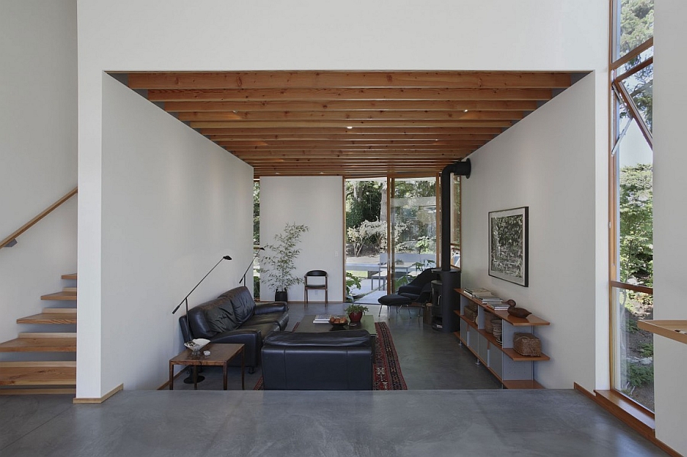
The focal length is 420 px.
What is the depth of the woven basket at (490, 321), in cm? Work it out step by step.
Edge pixels: (489, 312), (489, 333)
Real size ≈ 26.3 cm
Apparent size = 333 − 312 = 21 px
Depth = focal length × real size ÷ apparent size = 420 × 26.3 ÷ 21 = 526.0 cm
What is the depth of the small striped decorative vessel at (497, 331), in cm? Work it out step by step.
Edge pixels: (497, 318), (497, 343)
Real size ≈ 28.2 cm
Apparent size = 343 − 318 = 25 px
Depth = focal length × real size ÷ apparent size = 420 × 28.2 ÷ 25 = 473.8 cm
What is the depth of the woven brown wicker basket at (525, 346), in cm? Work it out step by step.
Edge pixels: (513, 344), (541, 344)
Real size ≈ 28.0 cm
Apparent size = 541 − 513 = 28 px
Depth = focal length × real size ÷ apparent size = 420 × 28.0 ÷ 28 = 420.0 cm
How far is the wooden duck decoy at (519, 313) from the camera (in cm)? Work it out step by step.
Edge pixels: (507, 309), (531, 314)
Real size ≈ 24.6 cm
Apparent size = √((531 − 507)² + (314 − 309)²) = 25 px
Depth = focal length × real size ÷ apparent size = 420 × 24.6 ÷ 25 = 413.3 cm
